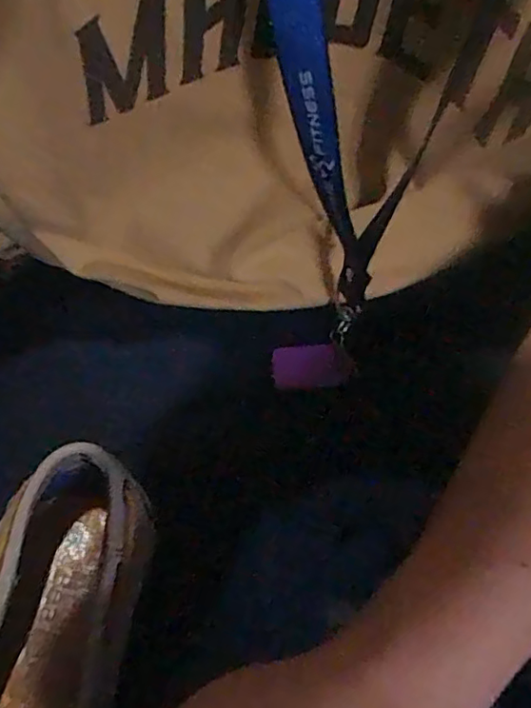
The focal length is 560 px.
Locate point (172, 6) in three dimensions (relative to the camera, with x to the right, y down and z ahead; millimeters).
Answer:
(-33, -125, 202)

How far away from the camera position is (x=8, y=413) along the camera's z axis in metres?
0.336

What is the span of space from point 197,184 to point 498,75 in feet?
0.470

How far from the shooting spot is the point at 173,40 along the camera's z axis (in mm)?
214

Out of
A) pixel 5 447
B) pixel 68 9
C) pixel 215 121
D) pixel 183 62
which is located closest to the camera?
pixel 68 9

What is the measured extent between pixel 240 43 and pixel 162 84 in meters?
0.035

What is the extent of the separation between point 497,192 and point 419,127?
9.0 cm

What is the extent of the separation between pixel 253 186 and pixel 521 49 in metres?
0.129

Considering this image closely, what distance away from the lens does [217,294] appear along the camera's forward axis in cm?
33.2

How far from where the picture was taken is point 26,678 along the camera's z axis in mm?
230

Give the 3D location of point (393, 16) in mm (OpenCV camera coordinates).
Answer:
(51, -134, 224)

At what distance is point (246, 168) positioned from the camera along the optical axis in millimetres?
278

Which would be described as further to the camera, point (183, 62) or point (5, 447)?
point (5, 447)

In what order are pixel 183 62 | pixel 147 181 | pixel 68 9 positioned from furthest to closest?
1. pixel 147 181
2. pixel 183 62
3. pixel 68 9

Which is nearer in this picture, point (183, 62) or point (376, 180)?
point (183, 62)

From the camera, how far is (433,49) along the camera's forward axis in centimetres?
22.8

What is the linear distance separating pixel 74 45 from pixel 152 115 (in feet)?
0.139

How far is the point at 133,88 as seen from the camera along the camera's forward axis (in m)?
0.229

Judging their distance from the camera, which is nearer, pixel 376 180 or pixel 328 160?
pixel 328 160

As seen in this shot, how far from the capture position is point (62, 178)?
0.932 ft

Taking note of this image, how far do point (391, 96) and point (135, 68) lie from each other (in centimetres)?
11.0

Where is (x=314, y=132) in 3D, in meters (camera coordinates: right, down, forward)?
(0.020, -0.089, 0.227)

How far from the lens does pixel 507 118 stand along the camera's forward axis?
22.9cm
